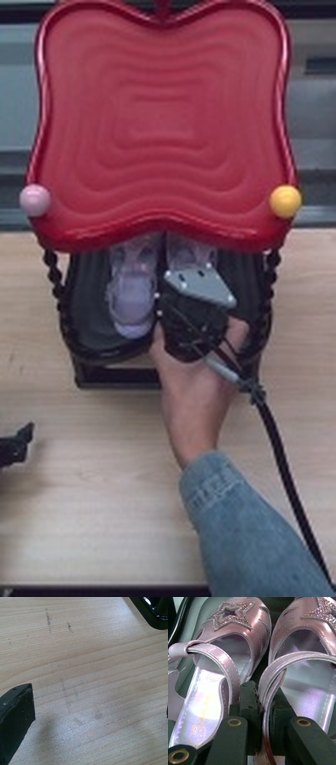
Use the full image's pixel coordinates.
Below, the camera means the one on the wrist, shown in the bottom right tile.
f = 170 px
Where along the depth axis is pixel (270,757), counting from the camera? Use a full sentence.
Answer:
Relative to the camera, pixel (270,757) sits at a depth of 81 mm.
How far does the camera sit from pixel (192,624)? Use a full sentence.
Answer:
The distance from the camera to pixel (192,624) comes out to 222 mm.
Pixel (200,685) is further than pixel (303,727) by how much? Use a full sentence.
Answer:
Pixel (200,685) is more remote from the camera than pixel (303,727) by 86 mm.
